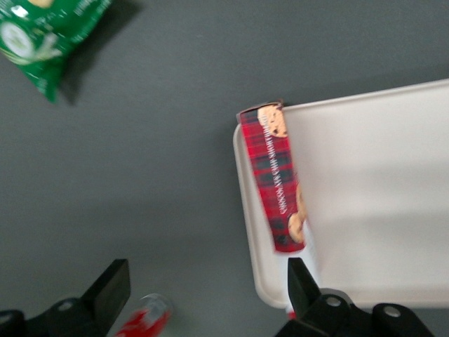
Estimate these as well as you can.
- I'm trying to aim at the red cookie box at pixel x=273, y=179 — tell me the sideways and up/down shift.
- Right 2.2in; up 1.3in.
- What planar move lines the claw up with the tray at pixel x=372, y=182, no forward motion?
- Right 7.1in; up 0.6in.
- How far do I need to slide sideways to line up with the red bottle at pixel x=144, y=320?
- Left 4.1in.
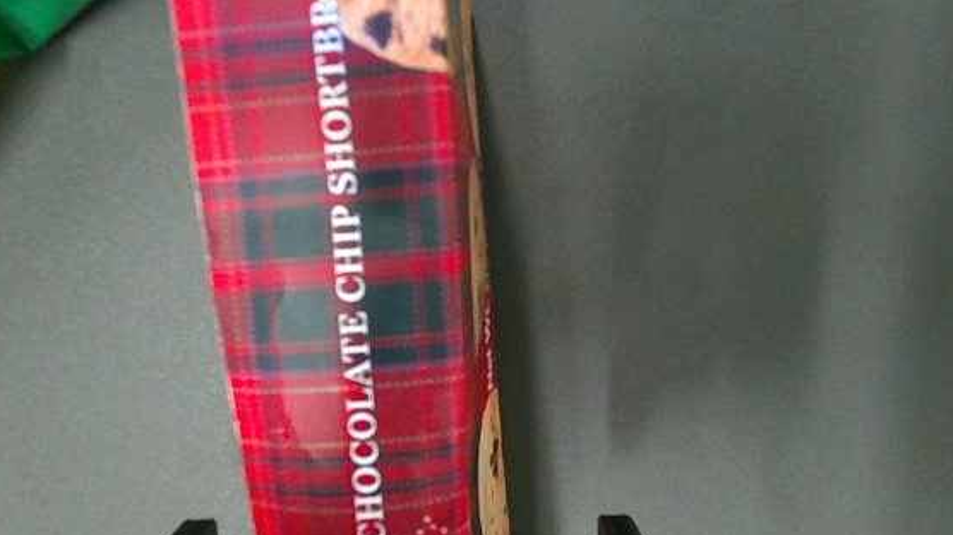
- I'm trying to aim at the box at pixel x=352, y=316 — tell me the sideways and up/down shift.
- Left 0.1in; up 2.4in.
